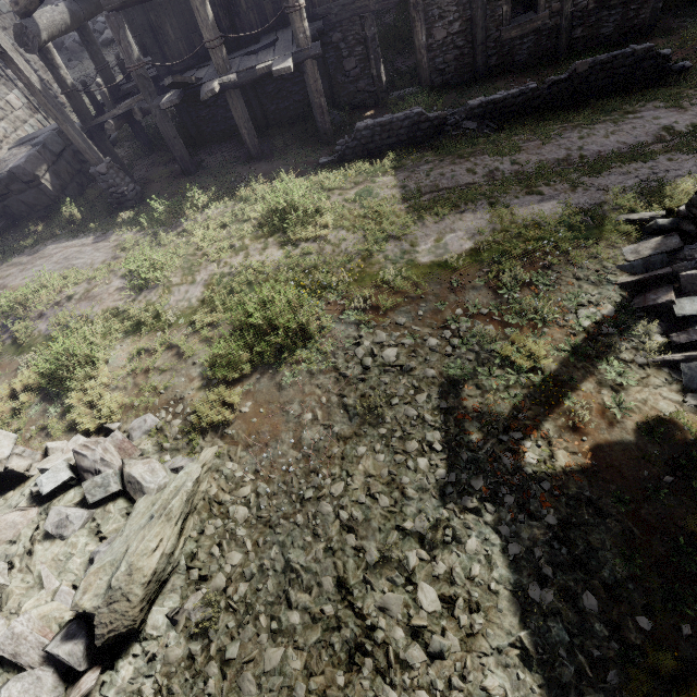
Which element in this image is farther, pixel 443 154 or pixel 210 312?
pixel 443 154

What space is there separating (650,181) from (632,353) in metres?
4.15

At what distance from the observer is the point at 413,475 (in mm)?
4582

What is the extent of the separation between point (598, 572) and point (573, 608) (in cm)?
46

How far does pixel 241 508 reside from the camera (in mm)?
4730

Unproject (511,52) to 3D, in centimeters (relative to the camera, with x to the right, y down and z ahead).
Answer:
(515, -935, 1102)

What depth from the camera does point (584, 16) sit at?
10.4m

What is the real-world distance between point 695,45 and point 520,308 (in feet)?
36.6

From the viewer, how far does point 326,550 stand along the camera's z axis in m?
4.28

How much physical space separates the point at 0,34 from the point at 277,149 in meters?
6.62

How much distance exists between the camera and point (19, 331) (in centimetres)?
793

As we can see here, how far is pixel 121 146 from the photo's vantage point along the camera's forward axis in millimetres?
14164

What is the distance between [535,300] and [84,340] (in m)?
8.89

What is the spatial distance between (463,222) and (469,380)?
3689mm

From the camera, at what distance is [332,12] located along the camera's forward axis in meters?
10.2

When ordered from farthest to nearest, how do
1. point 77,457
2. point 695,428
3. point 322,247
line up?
point 322,247
point 77,457
point 695,428

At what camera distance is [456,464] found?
179 inches

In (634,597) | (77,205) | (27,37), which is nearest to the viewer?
(634,597)

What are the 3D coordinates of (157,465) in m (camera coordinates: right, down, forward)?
(-2.76, 1.69, 5.03)

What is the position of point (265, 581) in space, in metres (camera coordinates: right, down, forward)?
(-1.01, 2.81, 4.21)

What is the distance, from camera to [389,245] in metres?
7.22

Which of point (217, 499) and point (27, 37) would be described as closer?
point (217, 499)

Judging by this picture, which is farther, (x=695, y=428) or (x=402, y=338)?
(x=402, y=338)
